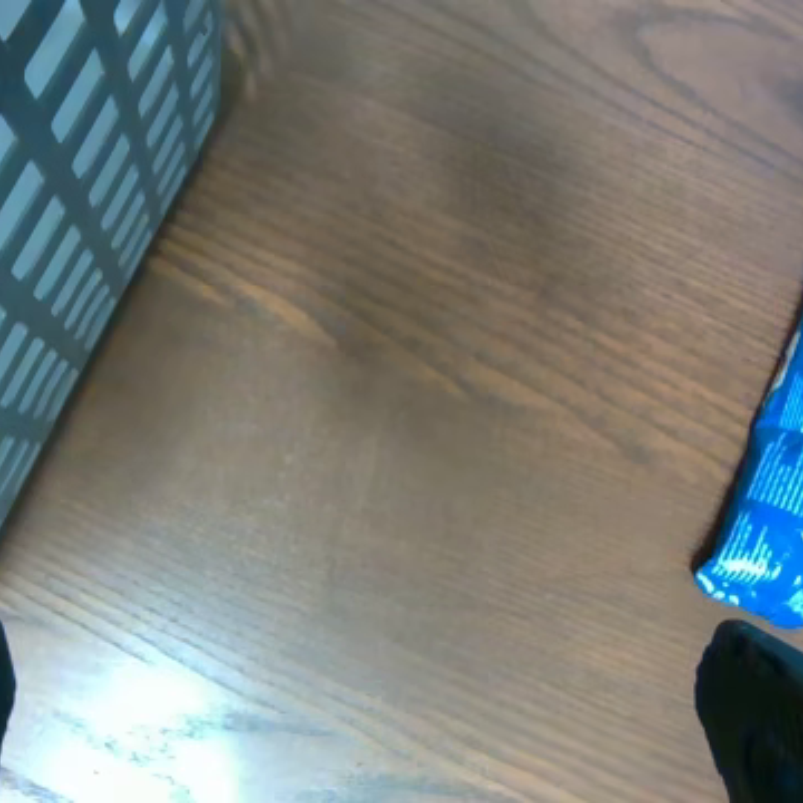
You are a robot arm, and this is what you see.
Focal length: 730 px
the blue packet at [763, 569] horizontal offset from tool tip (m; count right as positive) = 0.208
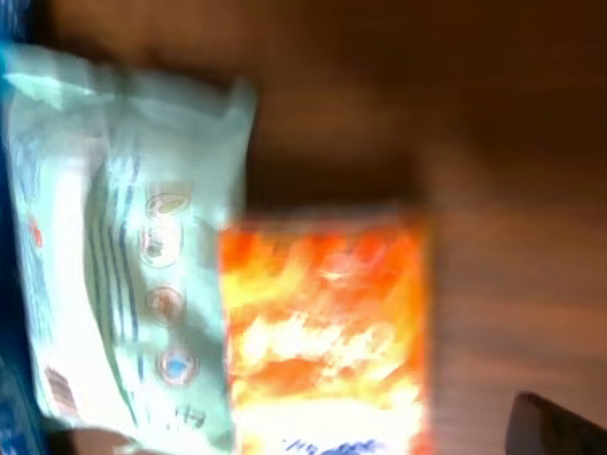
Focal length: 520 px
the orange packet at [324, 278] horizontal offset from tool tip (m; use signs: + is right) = 0.022
